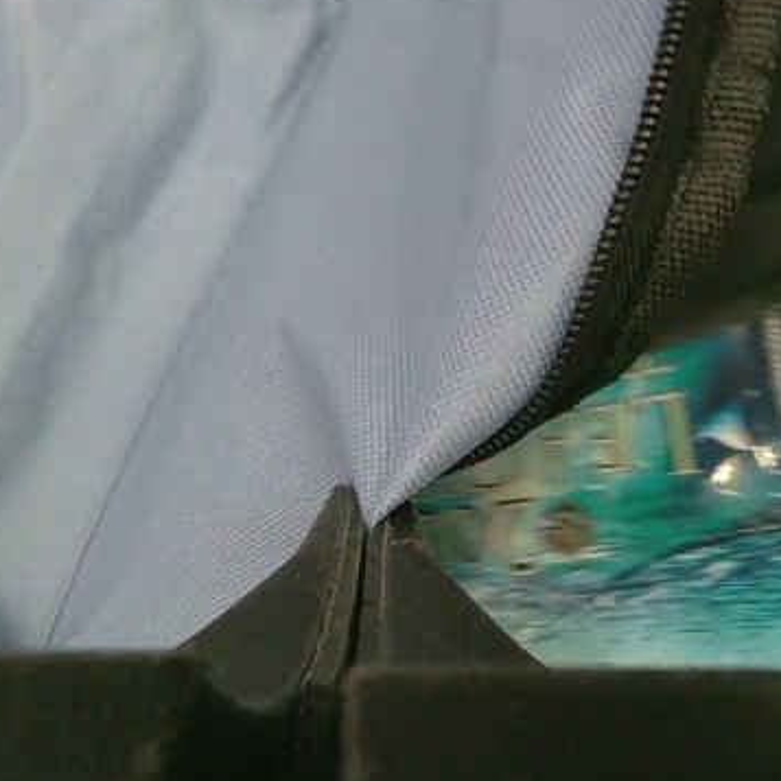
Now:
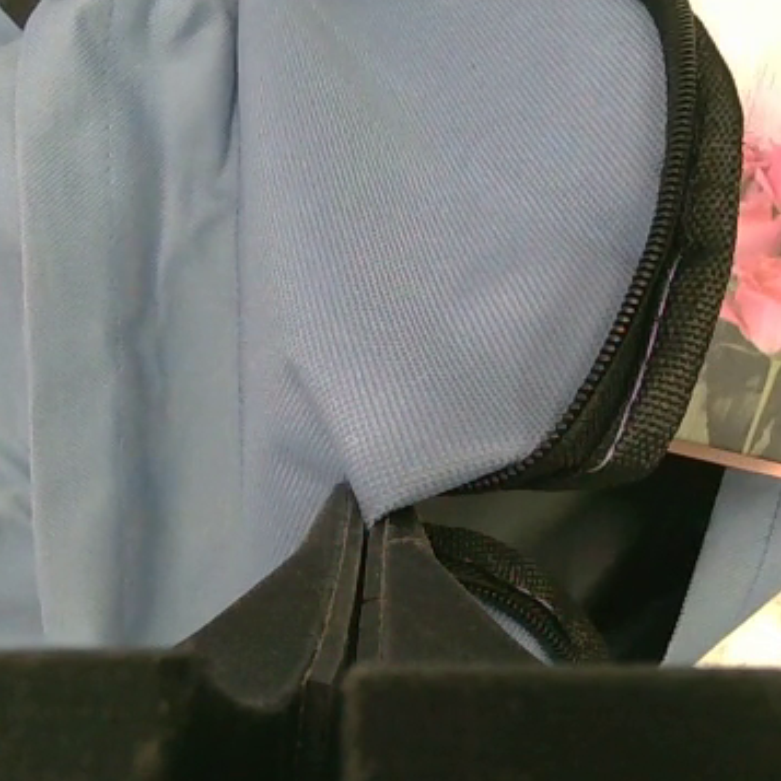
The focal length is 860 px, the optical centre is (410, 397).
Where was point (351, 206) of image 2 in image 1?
hidden
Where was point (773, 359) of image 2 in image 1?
moved
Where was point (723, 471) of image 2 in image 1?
hidden
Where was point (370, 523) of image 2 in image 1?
on the gripper
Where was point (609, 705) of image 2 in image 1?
on the gripper
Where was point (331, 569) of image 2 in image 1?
on the gripper
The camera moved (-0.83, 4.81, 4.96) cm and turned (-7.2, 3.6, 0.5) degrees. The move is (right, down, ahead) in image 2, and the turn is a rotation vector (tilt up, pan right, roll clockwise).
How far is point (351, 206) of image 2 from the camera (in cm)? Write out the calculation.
In image 1: hidden, so can't triangulate
Estimated depth ≈ 16.3 cm
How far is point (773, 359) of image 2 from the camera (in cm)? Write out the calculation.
In image 1: it moved, so can't triangulate
Estimated depth ≈ 20.8 cm
